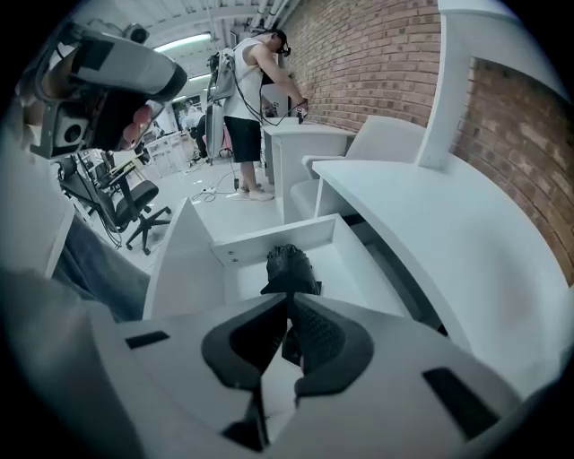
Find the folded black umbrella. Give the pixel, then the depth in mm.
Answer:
(290,267), 217 mm

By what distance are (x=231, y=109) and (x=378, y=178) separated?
1220mm

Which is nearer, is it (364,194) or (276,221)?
(364,194)

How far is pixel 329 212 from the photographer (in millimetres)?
323

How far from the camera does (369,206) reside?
0.141m

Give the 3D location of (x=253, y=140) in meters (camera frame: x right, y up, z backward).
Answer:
(-0.316, 0.782, -1.051)

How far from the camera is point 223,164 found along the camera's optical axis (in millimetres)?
2494

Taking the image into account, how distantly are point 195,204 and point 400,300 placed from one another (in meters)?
1.926

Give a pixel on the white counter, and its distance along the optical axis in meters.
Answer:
(404,224), 0.120 meters

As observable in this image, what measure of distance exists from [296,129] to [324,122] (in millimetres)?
607

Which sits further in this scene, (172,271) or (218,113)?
(218,113)

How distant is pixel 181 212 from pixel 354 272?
1.096 feet

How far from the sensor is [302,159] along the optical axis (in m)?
0.800

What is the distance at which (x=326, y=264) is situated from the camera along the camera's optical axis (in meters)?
0.307

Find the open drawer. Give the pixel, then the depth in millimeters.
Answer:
(269, 240), 286 millimeters

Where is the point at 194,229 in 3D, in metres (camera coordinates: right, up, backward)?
(-0.162, -0.001, -0.204)

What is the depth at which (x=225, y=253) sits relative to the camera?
0.903ft

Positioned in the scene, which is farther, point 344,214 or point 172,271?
point 344,214

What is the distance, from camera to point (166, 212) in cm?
136.7

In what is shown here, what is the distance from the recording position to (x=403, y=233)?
111 mm
